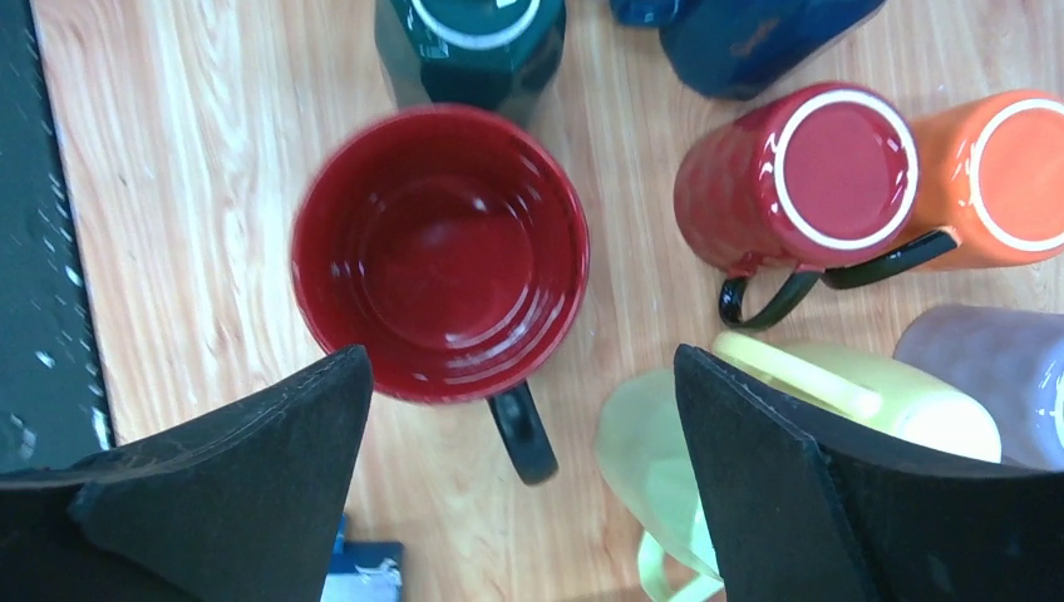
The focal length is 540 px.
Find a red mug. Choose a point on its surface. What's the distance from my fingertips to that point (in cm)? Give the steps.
Where the fingertips would meet: at (505, 363), depth ≈ 14.9 cm
Red mug: at (441, 235), depth ≈ 25.8 cm
Forward = object depth - fingertip depth = 25.8 - 14.9 = 10.9 cm
Right of the fingertips ≈ -3.5 cm
Down from the fingertips ≈ -4.8 cm
Distance = √(forward² + right² + down²) = √(10.9² + (-3.5)² + (-4.8)²) = 12.4 cm
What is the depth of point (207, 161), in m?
0.278
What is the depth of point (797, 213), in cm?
23.2
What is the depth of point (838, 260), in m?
0.237
